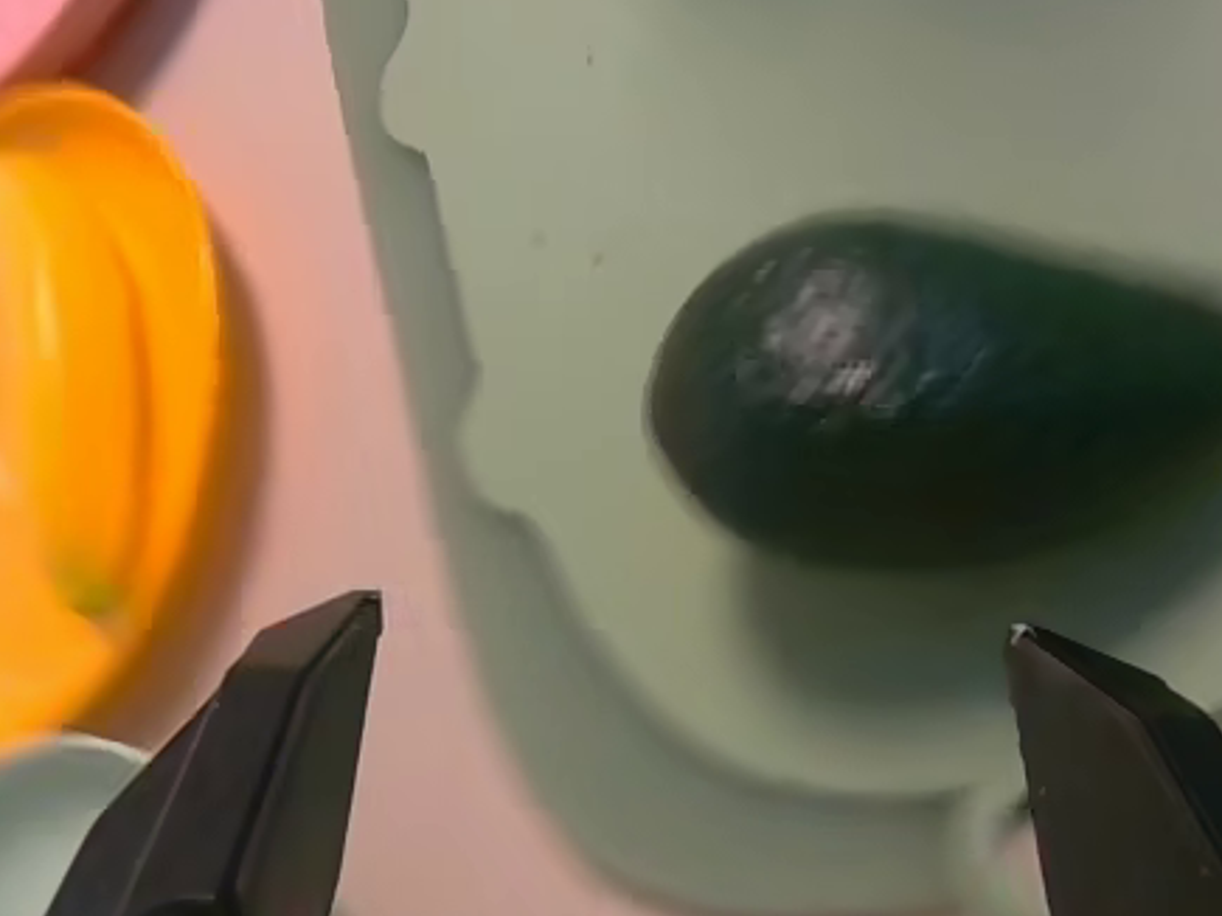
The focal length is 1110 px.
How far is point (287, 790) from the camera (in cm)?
9.0
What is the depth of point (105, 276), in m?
0.298
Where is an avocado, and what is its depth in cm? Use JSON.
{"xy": [886, 389], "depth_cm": 13.4}
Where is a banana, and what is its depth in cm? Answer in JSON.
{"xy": [43, 248], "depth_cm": 29.5}
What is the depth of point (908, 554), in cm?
15.3
